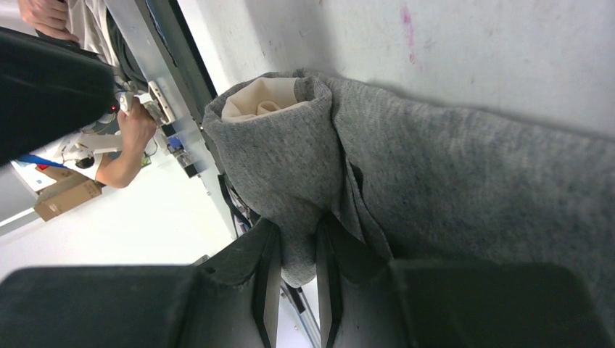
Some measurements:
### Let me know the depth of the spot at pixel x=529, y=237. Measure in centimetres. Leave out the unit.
6.1

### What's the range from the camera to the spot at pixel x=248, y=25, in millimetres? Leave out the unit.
137

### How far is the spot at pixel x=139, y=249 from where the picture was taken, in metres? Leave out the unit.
2.164

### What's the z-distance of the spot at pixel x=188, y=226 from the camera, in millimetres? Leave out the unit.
2329

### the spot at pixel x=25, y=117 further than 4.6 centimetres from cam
Yes

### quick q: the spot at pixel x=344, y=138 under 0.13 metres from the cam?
Yes

